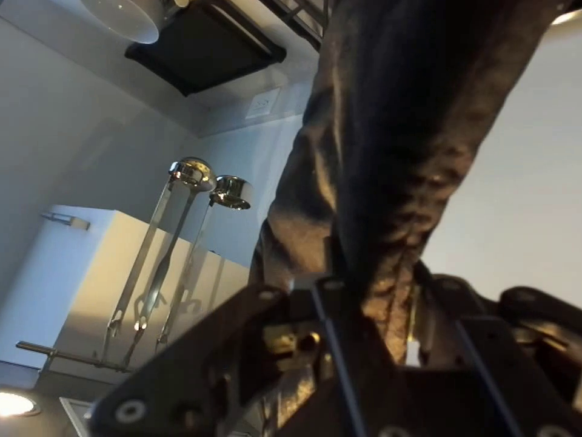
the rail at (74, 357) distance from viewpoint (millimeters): 634
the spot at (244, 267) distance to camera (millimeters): 883
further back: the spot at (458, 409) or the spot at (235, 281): spot at (235, 281)
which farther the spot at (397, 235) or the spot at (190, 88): spot at (190, 88)
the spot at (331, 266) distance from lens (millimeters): 143
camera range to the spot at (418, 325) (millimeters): 138
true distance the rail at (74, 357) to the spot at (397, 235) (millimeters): 636
